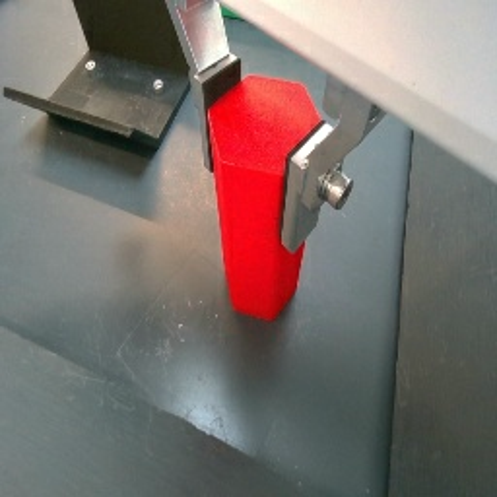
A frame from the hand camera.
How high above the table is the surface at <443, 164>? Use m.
0.027 m

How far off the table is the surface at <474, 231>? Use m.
0.040 m

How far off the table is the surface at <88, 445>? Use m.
0.034 m

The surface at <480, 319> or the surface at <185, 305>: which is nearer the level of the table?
the surface at <185, 305>

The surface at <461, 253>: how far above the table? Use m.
0.035 m

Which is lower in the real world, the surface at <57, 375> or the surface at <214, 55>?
the surface at <57, 375>

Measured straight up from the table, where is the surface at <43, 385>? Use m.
0.025 m

